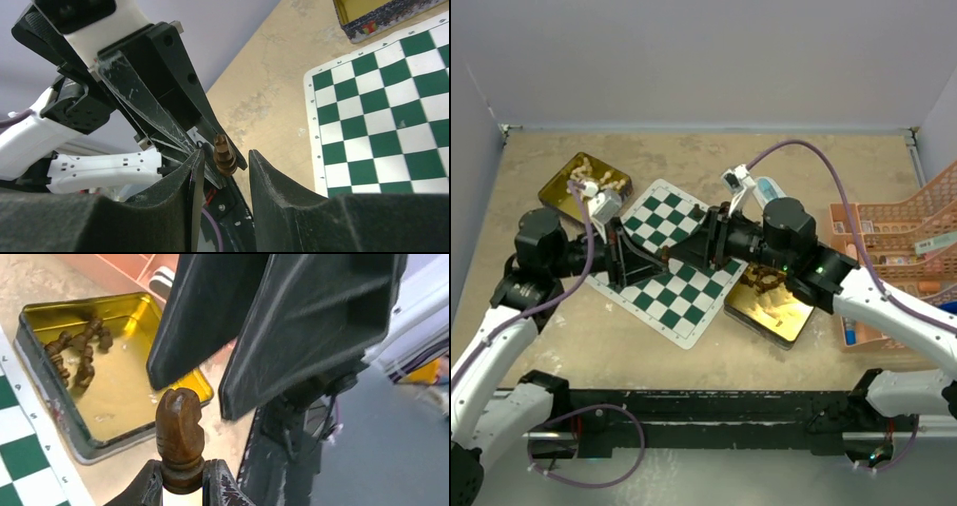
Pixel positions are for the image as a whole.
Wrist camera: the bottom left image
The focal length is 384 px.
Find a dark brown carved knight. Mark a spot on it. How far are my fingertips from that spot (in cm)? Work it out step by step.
Where the fingertips would meet: at (190, 469), depth ≈ 14.8 cm
Dark brown carved knight: at (181, 437), depth ≈ 12.3 cm
Ahead = object depth − fingertip depth = 12.3 − 14.8 = -2.5 cm
Right of the fingertips ≈ -0.2 cm
Down from the fingertips ≈ -1.4 cm
Total distance = √(ahead² + right² + down²) = √((-2.5)² + (-0.2)² + (-1.4)²) = 2.9 cm
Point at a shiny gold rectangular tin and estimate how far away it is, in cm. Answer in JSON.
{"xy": [130, 379], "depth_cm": 47.8}
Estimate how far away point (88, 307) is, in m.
0.45
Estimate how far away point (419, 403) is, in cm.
87.0
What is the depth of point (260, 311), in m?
0.12
